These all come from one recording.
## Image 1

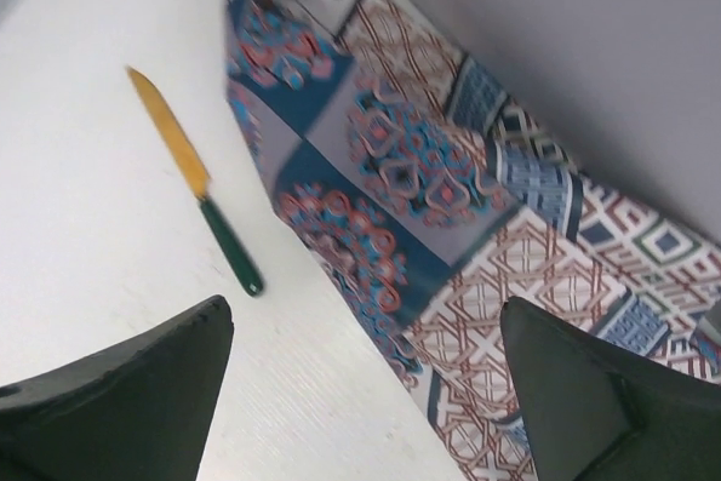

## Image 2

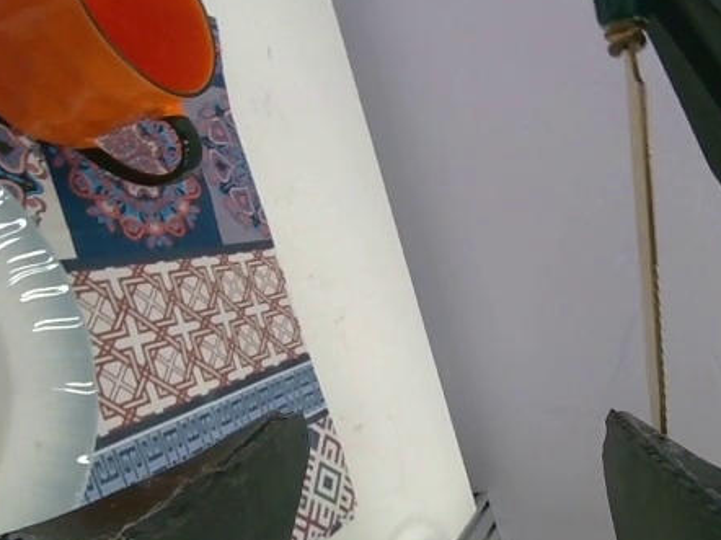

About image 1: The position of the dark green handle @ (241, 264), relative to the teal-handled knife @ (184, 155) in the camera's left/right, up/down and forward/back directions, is 4.4cm to the right, 8.2cm down and 0.2cm back.
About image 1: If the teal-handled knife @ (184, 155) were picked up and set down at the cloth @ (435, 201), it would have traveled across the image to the right.
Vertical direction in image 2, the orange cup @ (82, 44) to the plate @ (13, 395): down.
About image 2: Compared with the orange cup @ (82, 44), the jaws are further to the right in the image.
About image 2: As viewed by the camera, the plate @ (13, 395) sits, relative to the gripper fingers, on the left.
